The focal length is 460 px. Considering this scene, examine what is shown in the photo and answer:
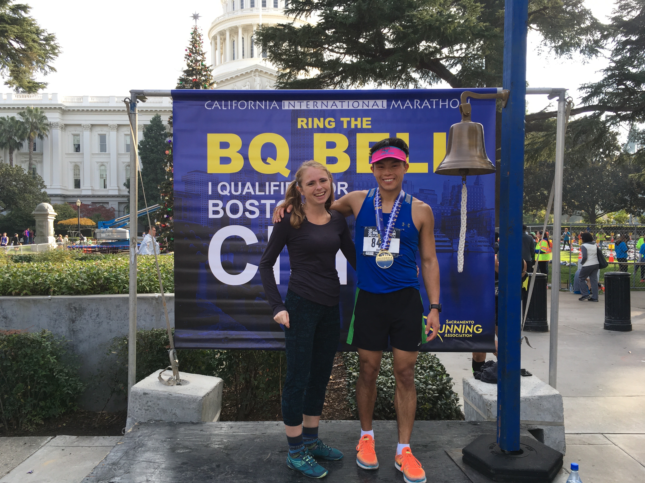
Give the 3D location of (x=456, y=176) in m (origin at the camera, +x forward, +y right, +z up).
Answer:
(3.89, 1.14, 0.55)

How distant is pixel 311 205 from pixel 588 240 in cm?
1080

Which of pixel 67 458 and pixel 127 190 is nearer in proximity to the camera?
pixel 67 458

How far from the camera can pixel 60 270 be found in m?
5.88

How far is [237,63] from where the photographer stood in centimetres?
7825

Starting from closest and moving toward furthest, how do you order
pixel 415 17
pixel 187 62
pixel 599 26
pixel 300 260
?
pixel 300 260
pixel 187 62
pixel 415 17
pixel 599 26

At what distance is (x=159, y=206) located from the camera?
10.6 m

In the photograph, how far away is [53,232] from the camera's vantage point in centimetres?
3166

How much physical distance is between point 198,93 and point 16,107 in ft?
285

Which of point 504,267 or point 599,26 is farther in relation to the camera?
point 599,26

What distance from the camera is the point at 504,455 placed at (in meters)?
2.94

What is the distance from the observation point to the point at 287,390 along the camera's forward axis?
2.87m

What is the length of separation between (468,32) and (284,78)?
6.70 m

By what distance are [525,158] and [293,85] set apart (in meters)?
9.68

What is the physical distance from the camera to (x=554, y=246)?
3.74m

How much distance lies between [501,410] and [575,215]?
5969cm

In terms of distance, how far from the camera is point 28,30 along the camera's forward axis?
1292 centimetres

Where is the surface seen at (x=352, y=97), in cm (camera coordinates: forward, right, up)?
(386, 25, 121)

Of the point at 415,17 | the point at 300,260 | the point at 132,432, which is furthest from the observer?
the point at 415,17

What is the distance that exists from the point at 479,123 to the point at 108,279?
4345 millimetres

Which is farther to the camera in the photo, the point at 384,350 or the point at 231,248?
the point at 231,248

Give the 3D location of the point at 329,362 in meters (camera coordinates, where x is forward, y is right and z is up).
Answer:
(2.97, 0.05, -0.78)

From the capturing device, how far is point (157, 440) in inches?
130
